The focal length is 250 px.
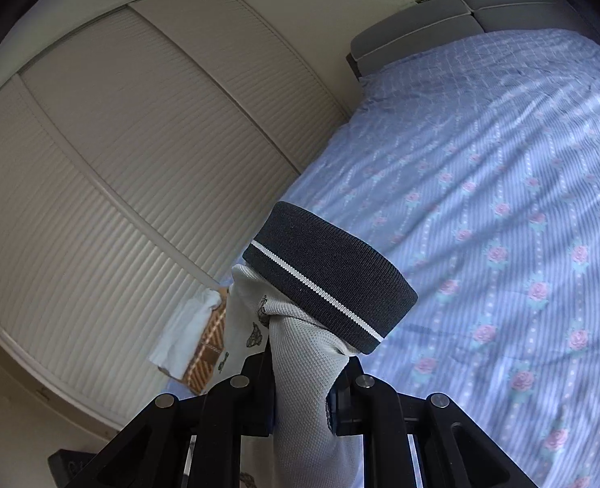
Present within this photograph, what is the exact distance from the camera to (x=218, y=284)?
1.22m

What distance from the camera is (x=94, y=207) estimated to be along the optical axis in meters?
0.83

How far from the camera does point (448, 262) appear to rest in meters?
0.25

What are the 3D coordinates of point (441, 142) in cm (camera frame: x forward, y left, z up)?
(41.9, -28.5, 21.3)

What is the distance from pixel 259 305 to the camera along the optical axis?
0.11 metres

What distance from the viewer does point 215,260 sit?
122.8 centimetres

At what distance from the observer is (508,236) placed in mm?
204

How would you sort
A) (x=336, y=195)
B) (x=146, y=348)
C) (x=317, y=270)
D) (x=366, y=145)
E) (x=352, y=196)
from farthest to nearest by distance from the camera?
(x=146, y=348) > (x=366, y=145) > (x=336, y=195) > (x=352, y=196) > (x=317, y=270)

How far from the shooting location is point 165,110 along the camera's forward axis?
1.07 meters

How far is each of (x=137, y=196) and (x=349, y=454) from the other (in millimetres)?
1245

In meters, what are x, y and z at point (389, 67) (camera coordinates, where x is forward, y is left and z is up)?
(1.123, -0.510, 1.044)

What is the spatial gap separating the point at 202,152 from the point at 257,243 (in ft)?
4.30

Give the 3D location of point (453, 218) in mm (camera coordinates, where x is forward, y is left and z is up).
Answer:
(287, -203, 38)

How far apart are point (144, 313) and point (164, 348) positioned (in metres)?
0.65

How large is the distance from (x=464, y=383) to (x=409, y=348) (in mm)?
72

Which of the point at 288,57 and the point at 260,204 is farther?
the point at 288,57

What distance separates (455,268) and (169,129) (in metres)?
1.37

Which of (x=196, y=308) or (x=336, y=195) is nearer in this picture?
(x=196, y=308)

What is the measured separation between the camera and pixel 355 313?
0.280 feet

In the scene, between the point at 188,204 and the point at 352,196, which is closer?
the point at 352,196

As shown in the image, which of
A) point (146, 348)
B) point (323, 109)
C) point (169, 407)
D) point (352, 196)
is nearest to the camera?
point (169, 407)

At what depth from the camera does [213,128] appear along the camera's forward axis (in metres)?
1.25

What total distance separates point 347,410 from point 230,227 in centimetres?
130.3
